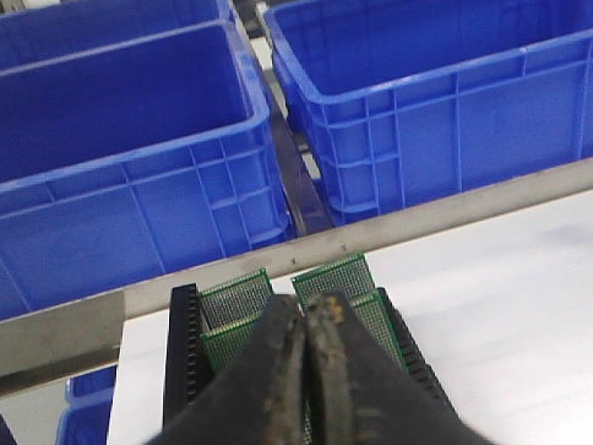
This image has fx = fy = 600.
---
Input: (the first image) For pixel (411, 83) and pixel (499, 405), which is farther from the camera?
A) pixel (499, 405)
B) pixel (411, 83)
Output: B
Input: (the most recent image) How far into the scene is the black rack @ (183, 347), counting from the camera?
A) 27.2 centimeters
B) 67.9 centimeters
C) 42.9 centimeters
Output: C
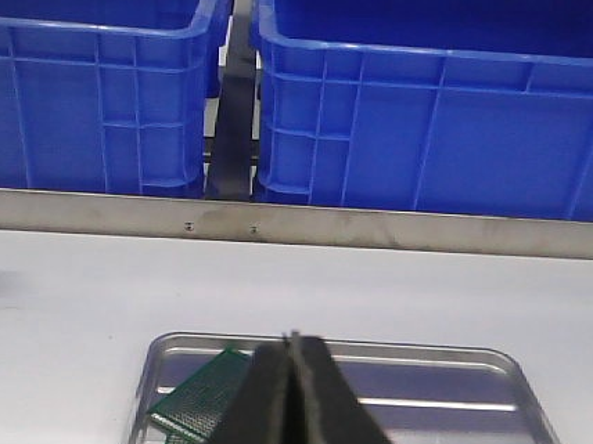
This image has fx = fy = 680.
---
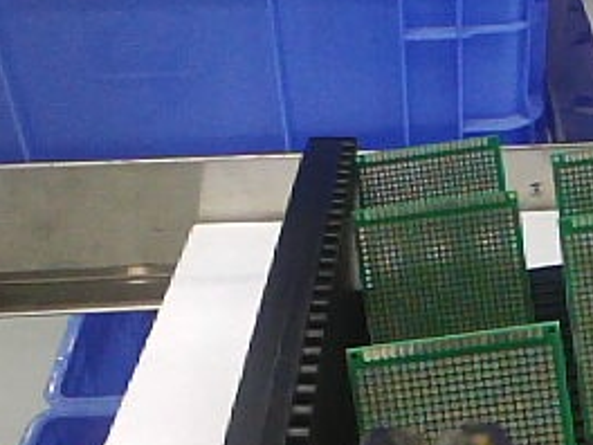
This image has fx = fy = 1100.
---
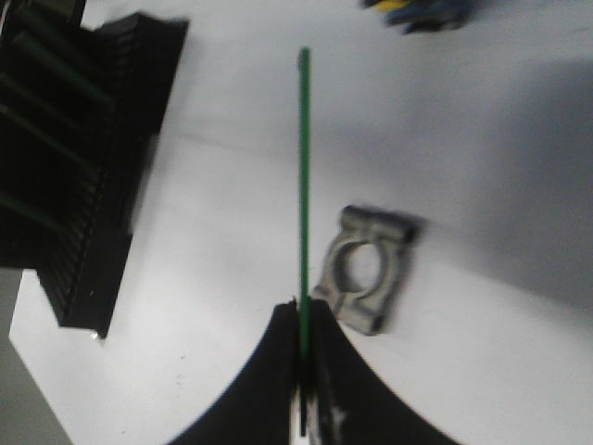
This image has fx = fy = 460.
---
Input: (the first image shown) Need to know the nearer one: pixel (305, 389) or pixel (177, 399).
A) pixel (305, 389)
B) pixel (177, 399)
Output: A
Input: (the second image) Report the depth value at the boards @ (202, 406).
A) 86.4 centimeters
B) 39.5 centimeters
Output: B
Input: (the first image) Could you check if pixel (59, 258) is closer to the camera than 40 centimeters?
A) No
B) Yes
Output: A
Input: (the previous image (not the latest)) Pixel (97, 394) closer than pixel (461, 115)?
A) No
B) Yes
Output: A
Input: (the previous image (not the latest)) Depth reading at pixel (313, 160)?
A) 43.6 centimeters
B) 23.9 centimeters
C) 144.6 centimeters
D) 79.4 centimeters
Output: A
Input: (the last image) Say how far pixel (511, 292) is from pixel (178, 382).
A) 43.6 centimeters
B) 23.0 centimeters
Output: B
